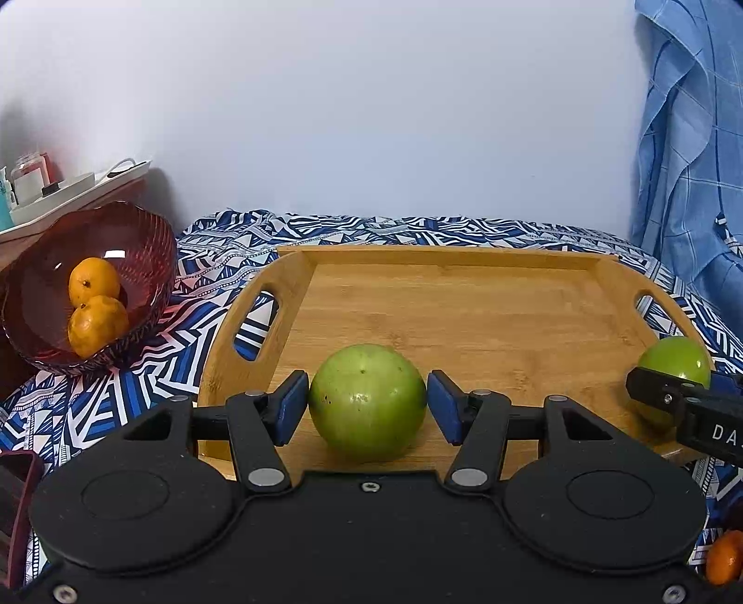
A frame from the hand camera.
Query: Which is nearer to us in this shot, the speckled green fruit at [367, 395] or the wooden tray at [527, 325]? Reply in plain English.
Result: In this photo, of the speckled green fruit at [367, 395] and the wooden tray at [527, 325], the one closer to the camera is the speckled green fruit.
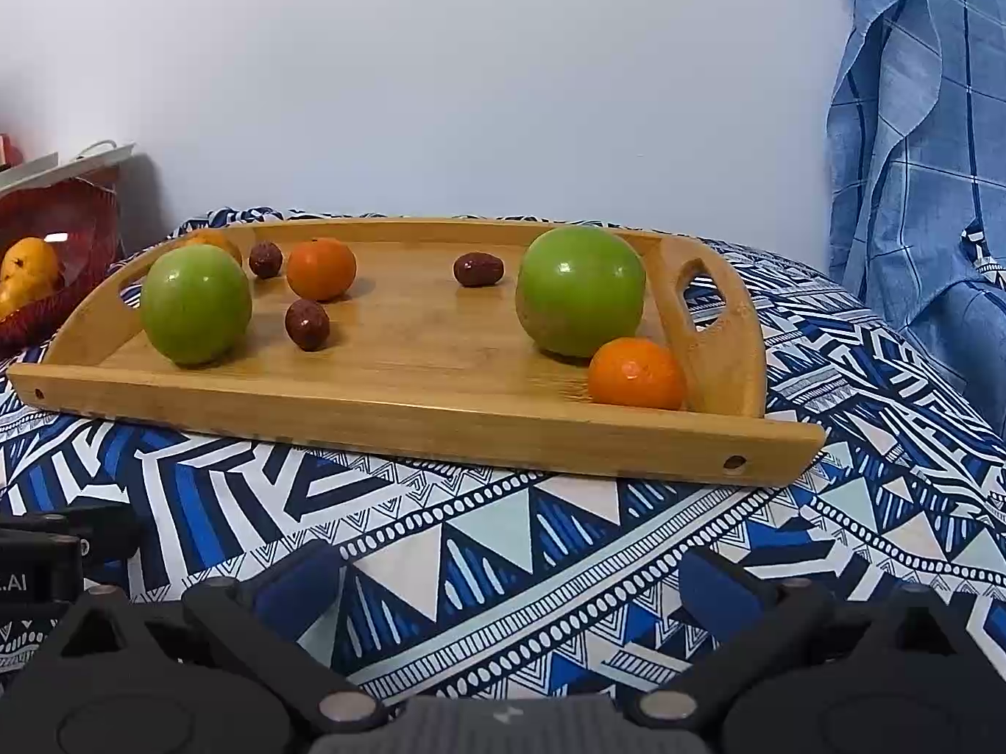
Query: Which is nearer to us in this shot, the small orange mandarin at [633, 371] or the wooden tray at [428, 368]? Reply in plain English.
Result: In this photo, of the small orange mandarin at [633, 371] and the wooden tray at [428, 368], the one closer to the camera is the small orange mandarin.
